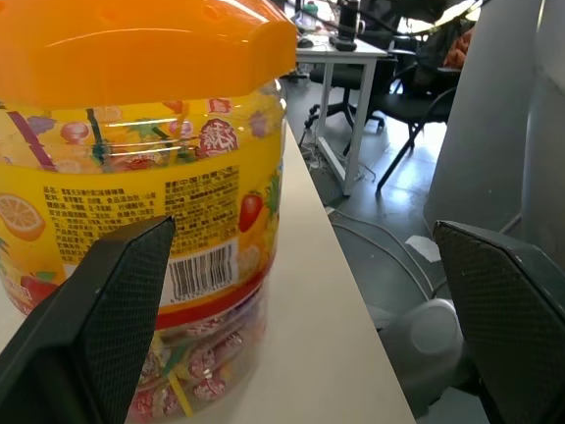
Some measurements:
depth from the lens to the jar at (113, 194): 11cm
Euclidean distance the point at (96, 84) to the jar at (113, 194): 3cm
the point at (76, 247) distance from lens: 11cm
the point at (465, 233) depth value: 9cm
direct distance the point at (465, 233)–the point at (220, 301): 9cm
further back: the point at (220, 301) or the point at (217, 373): the point at (217, 373)
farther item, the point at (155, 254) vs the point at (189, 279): the point at (189, 279)
